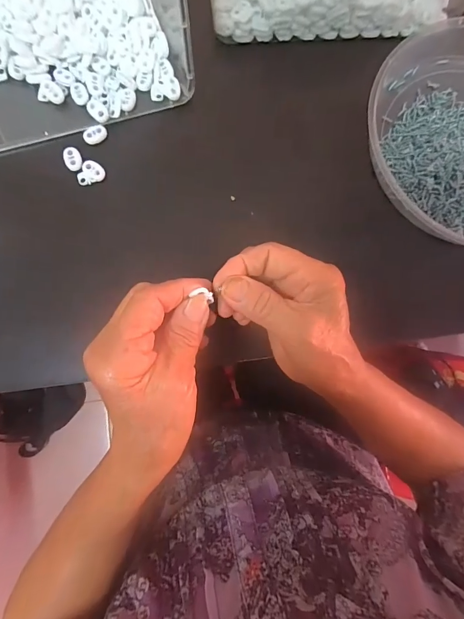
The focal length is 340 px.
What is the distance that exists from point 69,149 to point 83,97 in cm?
5.2

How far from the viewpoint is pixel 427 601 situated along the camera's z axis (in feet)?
0.633

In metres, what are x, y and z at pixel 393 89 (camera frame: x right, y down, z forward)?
(0.171, -0.233, 0.365)

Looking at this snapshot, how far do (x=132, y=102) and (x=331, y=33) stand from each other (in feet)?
0.726

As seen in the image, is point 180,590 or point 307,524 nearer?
point 180,590

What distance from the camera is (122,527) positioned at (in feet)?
0.763

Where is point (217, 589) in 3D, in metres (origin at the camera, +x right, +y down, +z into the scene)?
(-0.009, 0.182, 0.224)

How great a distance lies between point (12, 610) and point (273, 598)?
0.652 ft

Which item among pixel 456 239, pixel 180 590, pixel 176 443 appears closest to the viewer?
pixel 176 443

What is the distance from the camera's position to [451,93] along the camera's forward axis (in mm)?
369

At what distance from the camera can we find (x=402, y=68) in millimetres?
365

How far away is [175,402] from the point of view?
18.7 centimetres

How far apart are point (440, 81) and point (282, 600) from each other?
1.607ft

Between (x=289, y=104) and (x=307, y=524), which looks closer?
(x=307, y=524)

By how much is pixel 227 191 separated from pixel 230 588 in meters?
0.318

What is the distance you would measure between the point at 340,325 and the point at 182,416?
0.365 ft

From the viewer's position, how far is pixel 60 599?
9.63 inches

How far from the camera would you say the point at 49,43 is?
322mm

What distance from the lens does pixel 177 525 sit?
278 millimetres

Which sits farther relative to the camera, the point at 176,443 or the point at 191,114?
the point at 191,114

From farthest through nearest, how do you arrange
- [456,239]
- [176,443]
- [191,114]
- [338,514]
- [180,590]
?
[191,114], [456,239], [338,514], [180,590], [176,443]

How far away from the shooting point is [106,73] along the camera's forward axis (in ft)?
1.096

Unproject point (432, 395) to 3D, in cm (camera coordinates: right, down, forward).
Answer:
(34.5, 14.8, 59.2)
